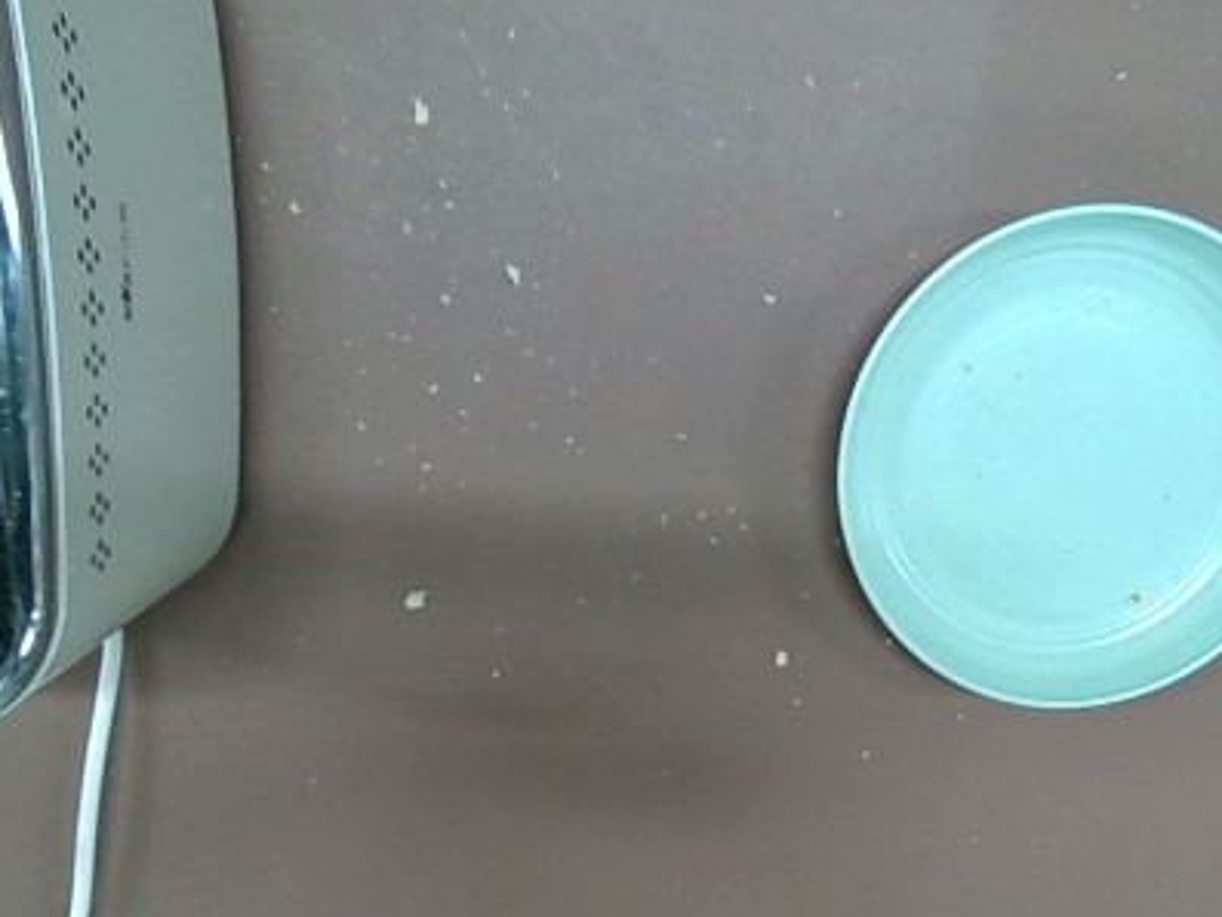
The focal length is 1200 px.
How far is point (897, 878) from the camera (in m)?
0.532
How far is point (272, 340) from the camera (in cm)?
44.9
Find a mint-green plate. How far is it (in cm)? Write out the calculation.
Position in the image: (1088, 453)
Edge pixels: (1085, 207), (1085, 706)
Apparent span = 706 - 207 = 499 px
Real span ~ 20.0 cm
Distance = focal length * real span / apparent span = 1200 * 20.0 / 499 = 48.1 cm
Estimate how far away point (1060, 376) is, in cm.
47.4
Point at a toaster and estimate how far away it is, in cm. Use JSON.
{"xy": [20, 1], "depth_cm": 26.6}
